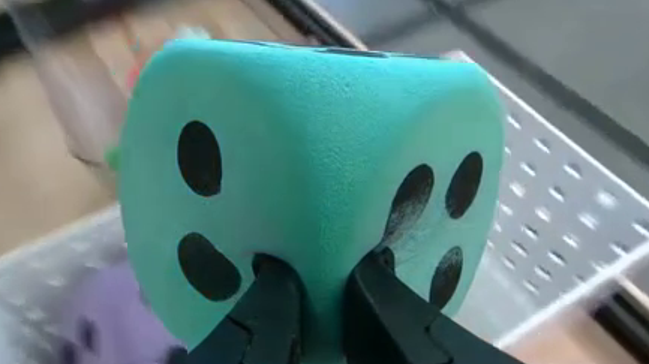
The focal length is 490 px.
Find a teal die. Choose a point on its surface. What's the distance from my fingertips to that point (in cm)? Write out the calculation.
Where the fingertips would meet: at (329, 283), depth ≈ 10.9 cm
Teal die: at (311, 155), depth ≈ 9.0 cm
Ahead = object depth - fingertip depth = 9.0 - 10.9 = -1.9 cm
Right of the fingertips ≈ -0.5 cm
Down from the fingertips ≈ -2.7 cm
Distance = sqrt(ahead^2 + right^2 + down^2) = sqrt((-1.9)^2 + (-0.5)^2 + (-2.7)^2) = 3.3 cm
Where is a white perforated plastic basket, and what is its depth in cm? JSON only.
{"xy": [577, 228], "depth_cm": 24.9}
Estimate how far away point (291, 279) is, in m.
0.091
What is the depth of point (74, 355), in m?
0.225
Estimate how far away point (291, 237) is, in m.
0.096
